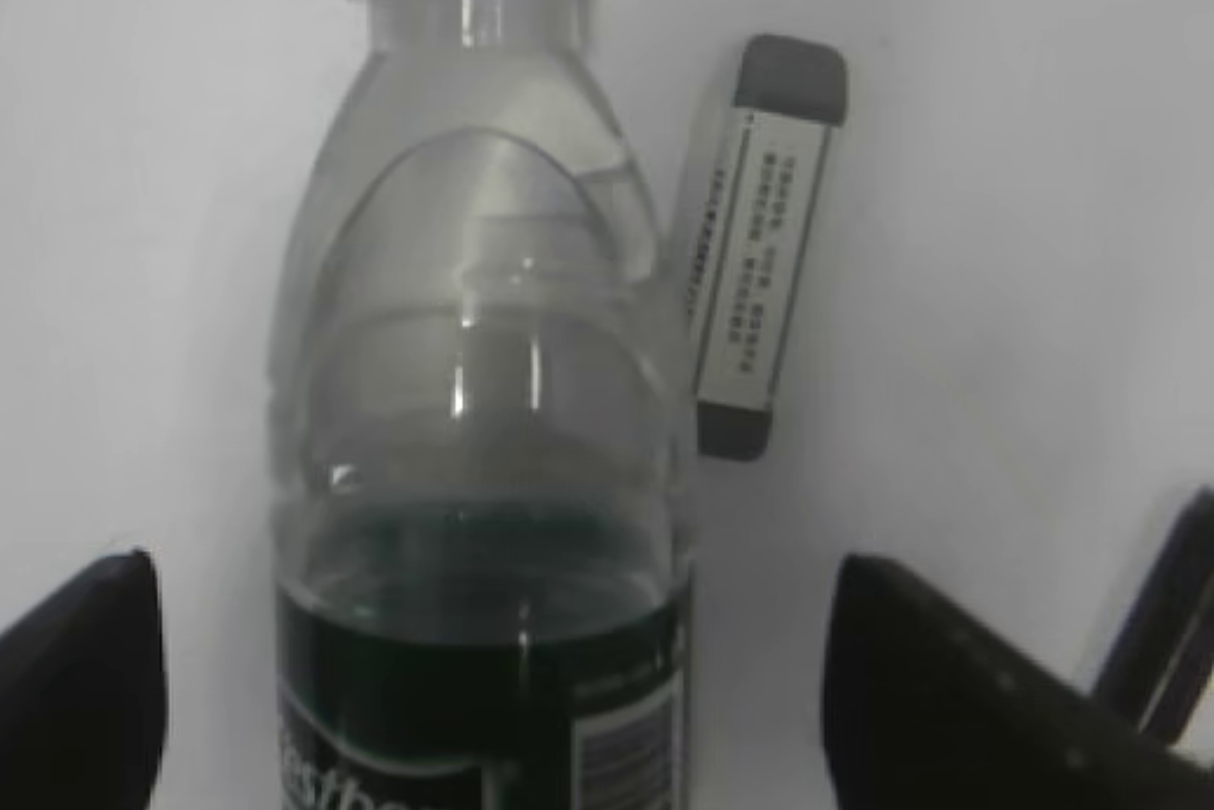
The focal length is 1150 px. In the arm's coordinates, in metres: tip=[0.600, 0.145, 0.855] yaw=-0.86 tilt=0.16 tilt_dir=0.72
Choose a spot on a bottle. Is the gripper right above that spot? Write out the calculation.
Bottle: at (480, 405)
Spot straight below the gripper: (486, 583)
Offset right in the picture ≈ -0.001 m
Offset up in the picture ≈ 0.021 m
Picture right, in the arm's axes = (cos(yaw), sin(yaw)) = (cos(-0.86), sin(-0.86)) = (0.652, -0.758)
Picture up, in the arm's axes = (-sin(yaw), cos(yaw)) = (0.758, 0.652)
Move = offset right × picture right + offset up × picture up = -0.001 × (0.652, -0.758) + 0.021 × (0.758, 0.652) = (0.015, 0.014) m
New position = tip + move = (0.600, 0.145) + (0.015, 0.014) = (0.615, 0.159) m
Length of the move = √(0.015² + 0.014²) = 0.021 m
Lined up (within 0.02 m)? 0.021 ≥ 0.02, so no
